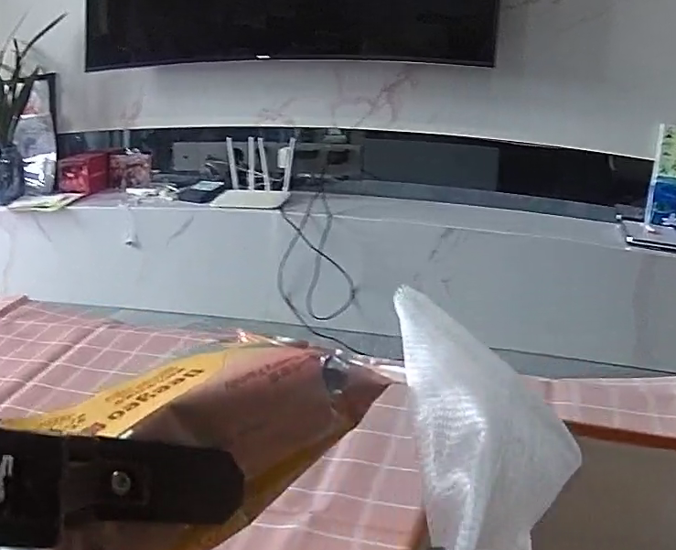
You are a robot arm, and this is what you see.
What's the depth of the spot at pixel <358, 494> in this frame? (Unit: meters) Close to 0.482 m.
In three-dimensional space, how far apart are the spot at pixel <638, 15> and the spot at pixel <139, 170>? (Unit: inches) About 59.6 in.
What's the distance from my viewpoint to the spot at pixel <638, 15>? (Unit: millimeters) It's 1560 mm away.
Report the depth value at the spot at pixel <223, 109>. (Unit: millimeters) Maybe 1973 mm.
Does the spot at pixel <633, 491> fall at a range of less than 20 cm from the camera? No.
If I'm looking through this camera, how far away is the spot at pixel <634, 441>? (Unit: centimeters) Looks like 34.3 cm.
